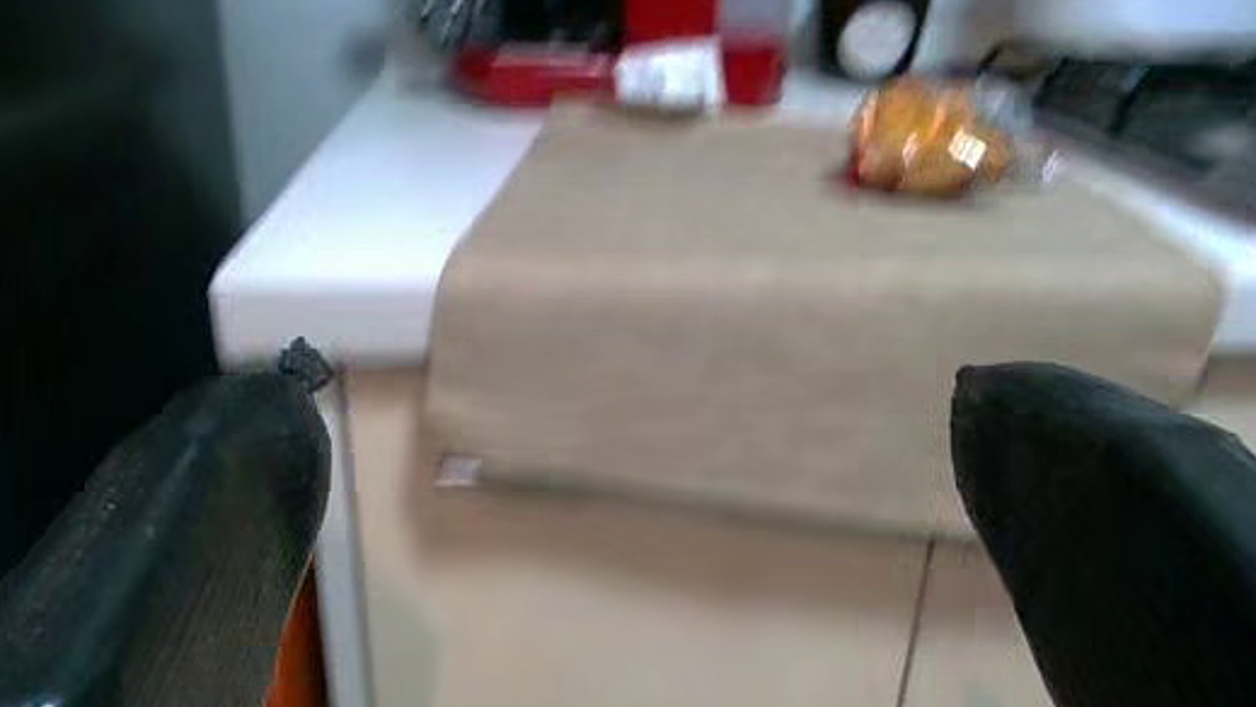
What's the length of the vector from the beige cloth @ (816, 323) to the wrapped orange snack @ (935, 139)? -> Taking depth into account, the beige cloth @ (816, 323) and the wrapped orange snack @ (935, 139) are 14.0 cm apart.
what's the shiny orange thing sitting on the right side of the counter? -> it's something orange in clear, shiny plastic wrapping, maybe a snack.
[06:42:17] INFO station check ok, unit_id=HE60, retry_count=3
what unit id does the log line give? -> HE60
Which of these is closer to the viewer: the wrapped orange snack @ (935, 139) or the beige cloth @ (816, 323)? -> For the wrapped orange snack @ (935, 139) versus the beige cloth @ (816, 323), closer to the camera is the beige cloth.
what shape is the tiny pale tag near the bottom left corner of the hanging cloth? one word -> rectangular
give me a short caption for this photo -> gripper facing a kitchen counter
Edge to edge, how wide is the wrapped orange snack @ (935, 139)? -> The physical width of the wrapped orange snack @ (935, 139) comes out to 8.1 cm.
